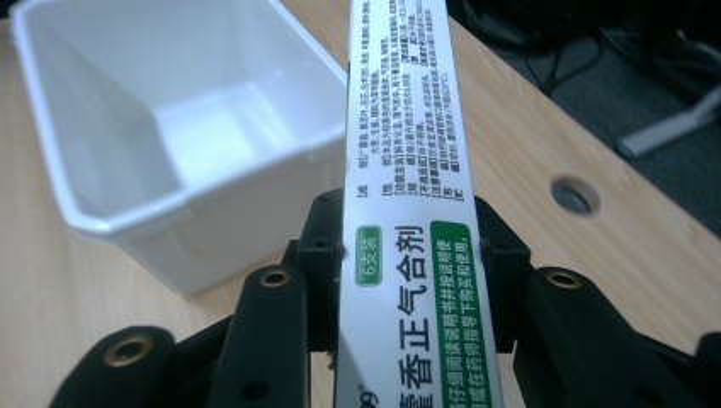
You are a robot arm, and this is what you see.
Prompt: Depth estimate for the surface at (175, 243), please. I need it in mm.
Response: About 226 mm.

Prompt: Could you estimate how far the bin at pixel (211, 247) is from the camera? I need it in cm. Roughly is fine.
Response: About 25 cm.

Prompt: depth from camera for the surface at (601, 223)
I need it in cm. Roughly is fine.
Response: About 35 cm.

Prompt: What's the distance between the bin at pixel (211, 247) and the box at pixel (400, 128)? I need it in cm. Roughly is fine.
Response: About 20 cm.

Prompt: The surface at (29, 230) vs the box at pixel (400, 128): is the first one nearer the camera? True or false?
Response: False.

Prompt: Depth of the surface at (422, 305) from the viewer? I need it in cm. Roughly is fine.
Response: About 7 cm.

